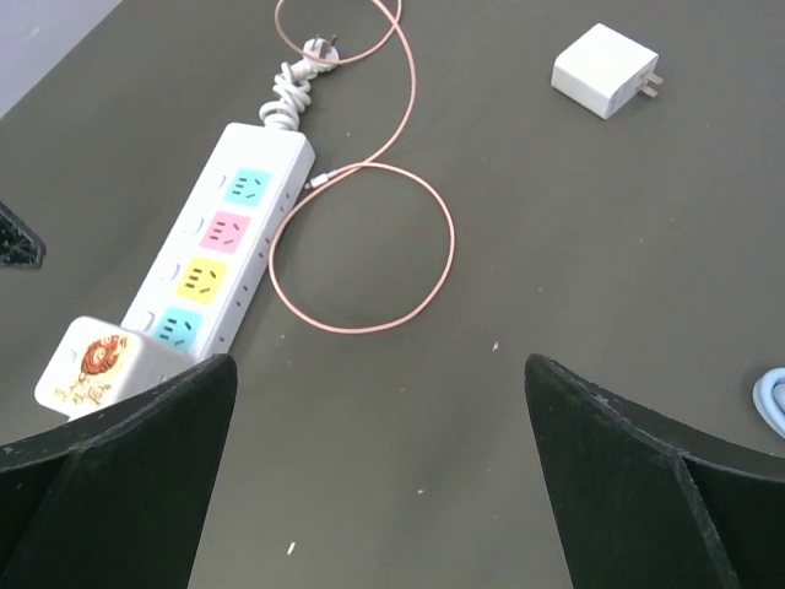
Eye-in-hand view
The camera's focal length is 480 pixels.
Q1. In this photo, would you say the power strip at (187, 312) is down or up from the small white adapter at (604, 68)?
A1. down

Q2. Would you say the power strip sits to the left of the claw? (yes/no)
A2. yes

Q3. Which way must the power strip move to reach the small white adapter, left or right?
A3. right

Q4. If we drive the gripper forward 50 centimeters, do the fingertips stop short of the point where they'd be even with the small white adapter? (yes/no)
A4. no

